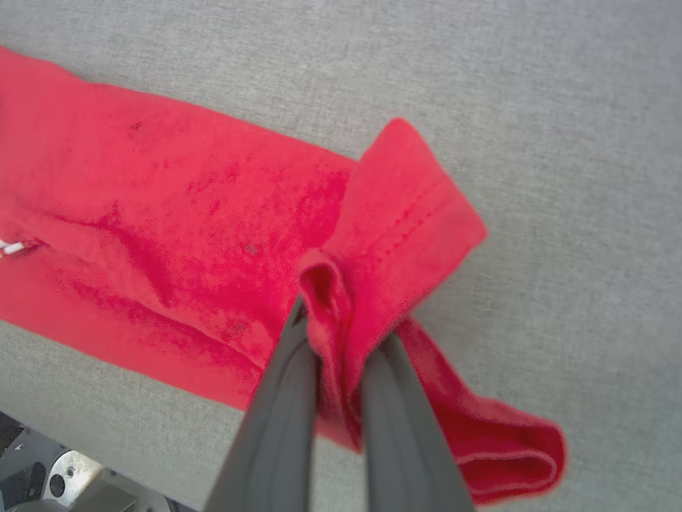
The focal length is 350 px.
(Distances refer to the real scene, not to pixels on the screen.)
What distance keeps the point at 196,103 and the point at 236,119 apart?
0.027m

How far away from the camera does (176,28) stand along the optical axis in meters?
0.188

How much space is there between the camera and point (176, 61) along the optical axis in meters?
0.185

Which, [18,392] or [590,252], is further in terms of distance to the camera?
[18,392]

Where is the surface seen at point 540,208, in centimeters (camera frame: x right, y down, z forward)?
(9.0, -2.2, 15.7)

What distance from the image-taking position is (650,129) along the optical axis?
15.4cm

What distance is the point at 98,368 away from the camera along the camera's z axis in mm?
190

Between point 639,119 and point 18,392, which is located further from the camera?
point 18,392

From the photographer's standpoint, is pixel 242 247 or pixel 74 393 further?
pixel 74 393

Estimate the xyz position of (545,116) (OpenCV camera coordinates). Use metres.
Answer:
(0.095, -0.065, 0.160)

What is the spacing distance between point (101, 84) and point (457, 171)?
0.200 meters

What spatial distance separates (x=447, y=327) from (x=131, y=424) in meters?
0.180

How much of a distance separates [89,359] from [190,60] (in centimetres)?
17.6

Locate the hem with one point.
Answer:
(410, 214)

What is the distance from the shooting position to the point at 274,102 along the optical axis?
175mm

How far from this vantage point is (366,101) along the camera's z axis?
0.169 m

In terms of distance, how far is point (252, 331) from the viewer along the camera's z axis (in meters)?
0.165

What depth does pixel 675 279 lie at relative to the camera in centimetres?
14.8
